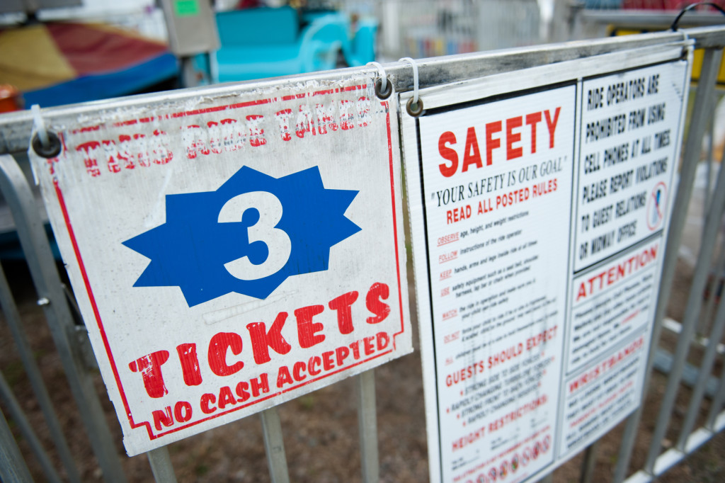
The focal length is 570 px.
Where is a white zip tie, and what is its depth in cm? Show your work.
Position in the image: (413, 77)
Edge pixels: (409, 57), (417, 103)
Span in the image = sqrt((417 - 409)^2 + (103 - 57)^2) = 47 px
Real span: about 4.8 cm
Depth = focal length * real span / span in the image = 570 * 4.8 / 47 = 58.2 cm
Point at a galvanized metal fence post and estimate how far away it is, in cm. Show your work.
Position in the image: (368, 425)
Edge pixels: (365, 372), (371, 482)
Span in the image = sqrt((371 - 365)^2 + (482 - 372)^2) = 110 px
Real span: about 13.7 cm
Depth = focal length * real span / span in the image = 570 * 13.7 / 110 = 71.0 cm
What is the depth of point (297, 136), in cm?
54.3
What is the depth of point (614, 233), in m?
0.84
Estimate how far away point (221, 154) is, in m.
0.52
